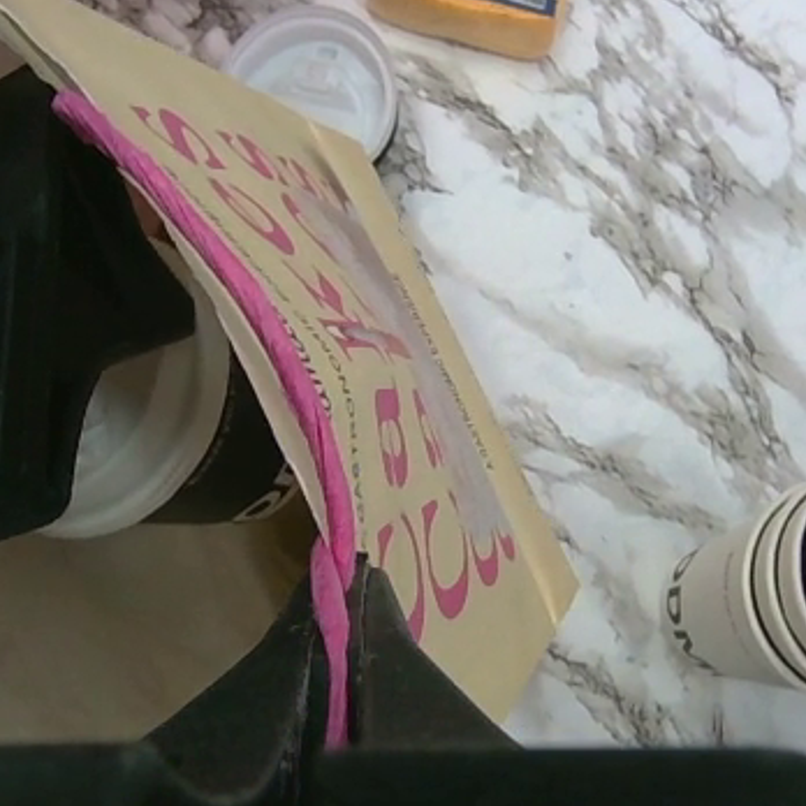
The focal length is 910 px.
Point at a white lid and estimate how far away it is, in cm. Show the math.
Position in the image: (316, 59)
Edges: (255, 23), (397, 107)
Apparent size = √((397 − 255)² + (107 − 23)²) = 165 px
Physical size ≈ 8.5 cm
Distance = focal length × physical size ÷ apparent size = 910 × 8.5 ÷ 165 = 46.9 cm
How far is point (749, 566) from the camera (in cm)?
34.8
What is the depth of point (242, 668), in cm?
10.0
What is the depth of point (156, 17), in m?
0.492
